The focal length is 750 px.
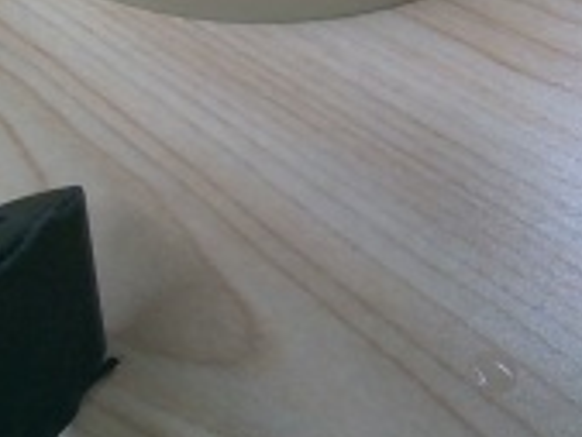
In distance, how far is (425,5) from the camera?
12.3cm

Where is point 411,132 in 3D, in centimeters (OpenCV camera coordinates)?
(1.9, -1.3, 11.4)

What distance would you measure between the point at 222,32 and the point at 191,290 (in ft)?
0.145

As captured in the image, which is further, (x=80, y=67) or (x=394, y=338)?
(x=80, y=67)

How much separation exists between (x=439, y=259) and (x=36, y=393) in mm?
56

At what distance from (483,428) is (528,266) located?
0.076 feet

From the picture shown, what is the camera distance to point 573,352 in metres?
0.099

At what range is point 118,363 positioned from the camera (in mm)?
107

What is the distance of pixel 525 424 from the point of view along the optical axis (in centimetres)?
9.7

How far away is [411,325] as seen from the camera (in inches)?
4.07

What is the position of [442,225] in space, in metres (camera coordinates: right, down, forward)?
(0.022, 0.001, 0.108)

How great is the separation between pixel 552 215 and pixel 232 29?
0.060 m

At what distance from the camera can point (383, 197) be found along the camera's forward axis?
11.1cm

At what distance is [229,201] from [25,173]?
32 millimetres

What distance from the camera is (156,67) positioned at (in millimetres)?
125

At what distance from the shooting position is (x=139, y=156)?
4.67 inches

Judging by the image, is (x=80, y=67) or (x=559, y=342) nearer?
(x=559, y=342)

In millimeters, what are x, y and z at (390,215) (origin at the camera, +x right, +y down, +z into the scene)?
(15, -1, 110)

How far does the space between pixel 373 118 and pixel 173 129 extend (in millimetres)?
31

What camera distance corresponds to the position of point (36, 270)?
74 mm
